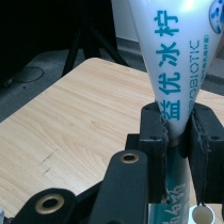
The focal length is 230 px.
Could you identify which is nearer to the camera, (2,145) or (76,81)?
(2,145)

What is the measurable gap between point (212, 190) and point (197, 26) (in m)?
0.054

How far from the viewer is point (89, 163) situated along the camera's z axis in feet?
1.280

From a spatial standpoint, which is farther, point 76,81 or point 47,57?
point 47,57

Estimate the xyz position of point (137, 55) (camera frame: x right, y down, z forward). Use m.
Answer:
(0.189, -0.415, 1.705)

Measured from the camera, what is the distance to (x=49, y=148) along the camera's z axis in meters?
0.428

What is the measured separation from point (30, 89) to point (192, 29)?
5.250 feet

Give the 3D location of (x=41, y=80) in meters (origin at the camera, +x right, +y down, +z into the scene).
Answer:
(-0.451, -0.207, 1.617)

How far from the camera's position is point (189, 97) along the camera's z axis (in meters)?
0.079

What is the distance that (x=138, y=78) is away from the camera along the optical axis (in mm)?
529

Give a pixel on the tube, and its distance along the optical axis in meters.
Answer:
(179, 59), 0.070 meters

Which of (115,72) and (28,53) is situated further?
(28,53)

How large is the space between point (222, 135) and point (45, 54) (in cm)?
190.1

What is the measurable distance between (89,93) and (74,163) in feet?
0.578

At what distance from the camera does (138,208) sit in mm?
53

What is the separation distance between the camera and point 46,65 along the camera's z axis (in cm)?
174.1

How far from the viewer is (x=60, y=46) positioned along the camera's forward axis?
1.743m

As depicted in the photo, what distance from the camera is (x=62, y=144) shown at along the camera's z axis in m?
0.429
